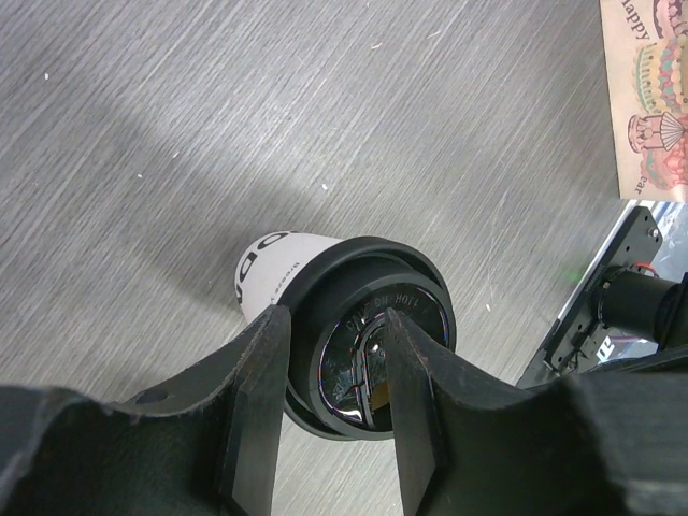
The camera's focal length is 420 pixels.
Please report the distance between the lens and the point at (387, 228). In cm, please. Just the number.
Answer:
30.4
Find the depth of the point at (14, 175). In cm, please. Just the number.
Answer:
19.6
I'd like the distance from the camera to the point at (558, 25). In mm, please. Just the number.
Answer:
341
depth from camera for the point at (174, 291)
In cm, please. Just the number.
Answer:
24.3
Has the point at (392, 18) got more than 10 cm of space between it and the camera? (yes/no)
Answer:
yes
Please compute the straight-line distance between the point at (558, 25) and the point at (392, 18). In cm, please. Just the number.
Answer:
16.4
